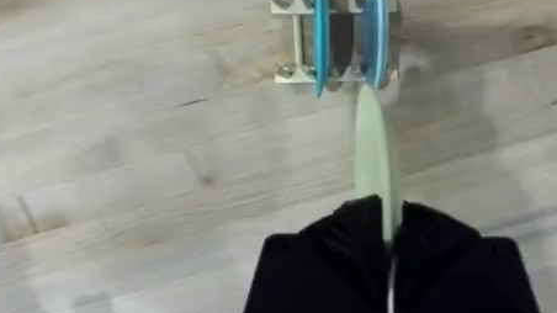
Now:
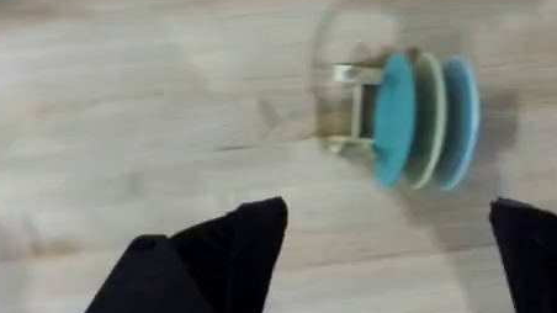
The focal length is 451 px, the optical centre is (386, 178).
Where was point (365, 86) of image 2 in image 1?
[300, 17]
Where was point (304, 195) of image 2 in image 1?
[265, 136]
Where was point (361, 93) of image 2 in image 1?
[298, 23]
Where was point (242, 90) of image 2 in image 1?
[192, 47]
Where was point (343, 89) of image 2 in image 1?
[283, 29]
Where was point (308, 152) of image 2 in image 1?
[261, 94]
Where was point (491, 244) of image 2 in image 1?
[453, 158]
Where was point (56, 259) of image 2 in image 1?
[50, 234]
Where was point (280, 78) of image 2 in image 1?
[224, 29]
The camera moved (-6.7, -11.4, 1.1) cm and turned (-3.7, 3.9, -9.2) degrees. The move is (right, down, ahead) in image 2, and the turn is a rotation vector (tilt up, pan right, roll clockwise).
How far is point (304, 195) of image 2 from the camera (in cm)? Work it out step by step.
Same point in image 1: (265, 136)
Lens distortion: small
With the camera's turn undone = (265, 136) rotated by (3.7, -3.9, 9.2) degrees = (241, 83)
Parallax in y = 83 − 195 = -112 px
Pixels from centre = 83 − 178 = -95 px
Depth = (focal length × move down − pixels from centre × move ahead) ÷ parallax = (451 × (-11.4) − (-95) × 1.1) ÷ (-112) = (-5141.4 − (-104.5)) ÷ (-112) = -5036.9 ÷ (-112) = 45.0 cm
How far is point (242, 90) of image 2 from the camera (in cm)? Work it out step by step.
Same point in image 1: (192, 47)
Lens distortion: small
With the camera's turn undone = (192, 47) rotated by (3.7, -3.9, 9.2) degrees = (177, -24)
Parallax in y = -24 − 90 = -114 px
Pixels from centre = -24 − 178 = -202 px
Depth = (focal length × move down − pixels from centre × move ahead) ÷ parallax = (451 × (-11.4) − (-202) × 1.1) ÷ (-114) = (-5141.4 − (-222.2)) ÷ (-114) = -4919.2 ÷ (-114) = 43.2 cm
